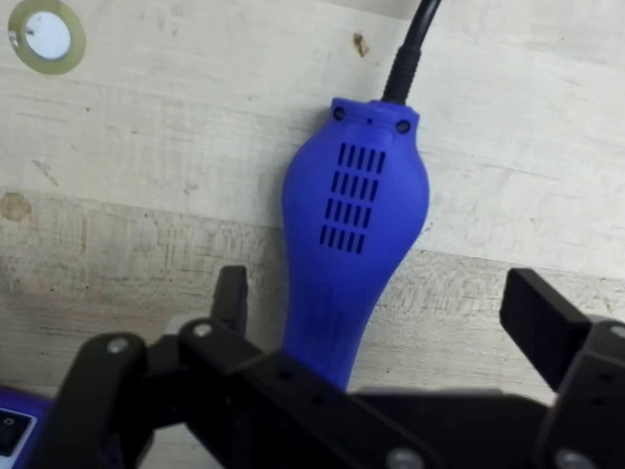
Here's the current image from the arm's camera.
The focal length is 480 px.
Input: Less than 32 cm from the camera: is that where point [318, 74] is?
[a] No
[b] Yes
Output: [b]
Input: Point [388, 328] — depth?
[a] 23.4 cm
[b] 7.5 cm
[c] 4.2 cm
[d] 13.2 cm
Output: [a]
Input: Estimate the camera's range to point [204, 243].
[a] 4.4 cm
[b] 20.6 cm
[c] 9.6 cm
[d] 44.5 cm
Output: [b]
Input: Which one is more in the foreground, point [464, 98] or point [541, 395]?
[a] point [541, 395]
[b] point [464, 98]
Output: [b]
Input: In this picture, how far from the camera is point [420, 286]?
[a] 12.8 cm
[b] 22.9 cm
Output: [b]
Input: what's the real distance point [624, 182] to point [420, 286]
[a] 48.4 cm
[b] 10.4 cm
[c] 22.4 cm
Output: [b]
